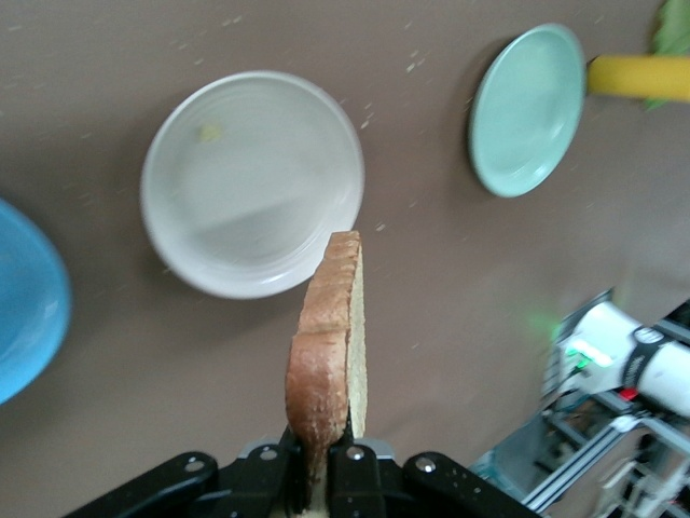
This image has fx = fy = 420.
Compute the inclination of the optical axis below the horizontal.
50 deg

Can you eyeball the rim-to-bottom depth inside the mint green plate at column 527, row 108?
21 mm

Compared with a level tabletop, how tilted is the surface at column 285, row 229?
3 deg

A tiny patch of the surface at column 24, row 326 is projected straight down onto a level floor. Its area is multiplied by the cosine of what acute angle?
21 deg

